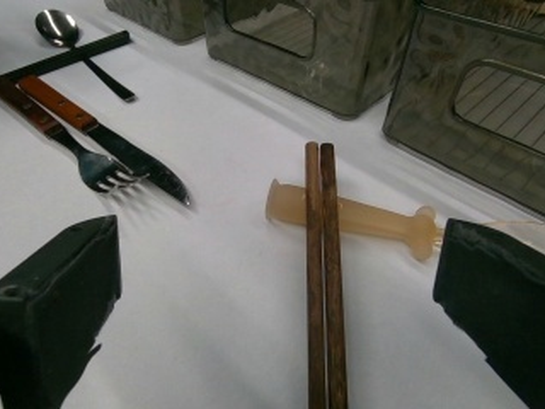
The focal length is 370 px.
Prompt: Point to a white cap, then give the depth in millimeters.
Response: Can't see any white cap.

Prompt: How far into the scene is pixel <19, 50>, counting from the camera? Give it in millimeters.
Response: 333

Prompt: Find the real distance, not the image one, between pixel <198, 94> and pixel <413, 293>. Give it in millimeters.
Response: 198

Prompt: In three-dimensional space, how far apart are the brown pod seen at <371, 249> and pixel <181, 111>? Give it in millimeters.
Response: Brown pod not found.

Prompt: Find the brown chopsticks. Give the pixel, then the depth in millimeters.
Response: <324, 282>, 150 mm

